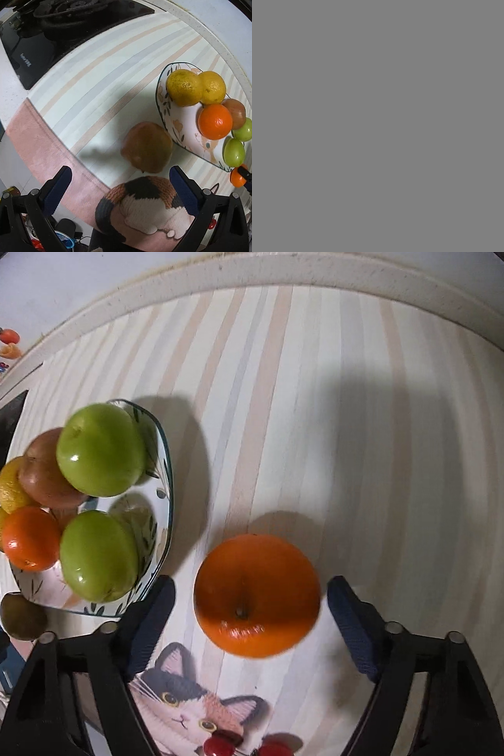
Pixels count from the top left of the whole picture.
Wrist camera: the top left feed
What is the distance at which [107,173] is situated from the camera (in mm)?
167

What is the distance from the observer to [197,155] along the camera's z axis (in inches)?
6.27

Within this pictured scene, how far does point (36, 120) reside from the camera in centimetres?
15.9

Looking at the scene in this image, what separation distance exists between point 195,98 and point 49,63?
0.26 meters

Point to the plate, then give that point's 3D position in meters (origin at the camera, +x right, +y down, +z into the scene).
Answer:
(183, 133), at (0.096, 0.012, 0.180)

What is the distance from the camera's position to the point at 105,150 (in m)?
0.17

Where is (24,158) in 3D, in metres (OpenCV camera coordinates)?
(-0.178, 0.055, 0.148)

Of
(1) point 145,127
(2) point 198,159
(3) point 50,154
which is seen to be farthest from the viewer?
(2) point 198,159

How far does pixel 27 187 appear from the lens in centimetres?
75.4

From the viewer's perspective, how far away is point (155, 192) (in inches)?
6.83

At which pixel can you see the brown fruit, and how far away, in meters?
[146, 147], 0.119 meters

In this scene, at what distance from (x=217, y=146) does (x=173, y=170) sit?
0.18 meters

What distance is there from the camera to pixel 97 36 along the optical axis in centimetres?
19.1

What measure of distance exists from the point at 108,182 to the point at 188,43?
0.36m

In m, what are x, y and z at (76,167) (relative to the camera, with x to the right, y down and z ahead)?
(-0.075, 0.062, 0.161)

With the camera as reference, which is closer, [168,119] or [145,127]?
[145,127]

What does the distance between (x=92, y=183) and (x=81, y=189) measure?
0.02m

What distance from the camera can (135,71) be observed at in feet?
0.63

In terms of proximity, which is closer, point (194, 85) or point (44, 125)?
point (194, 85)
